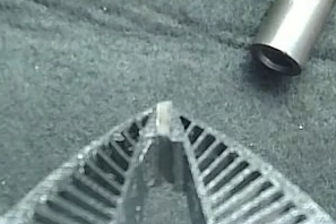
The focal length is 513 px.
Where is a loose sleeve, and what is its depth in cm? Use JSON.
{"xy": [295, 17], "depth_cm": 15.3}
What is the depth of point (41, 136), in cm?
14.3
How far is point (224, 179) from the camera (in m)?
0.103
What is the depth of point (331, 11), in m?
0.176
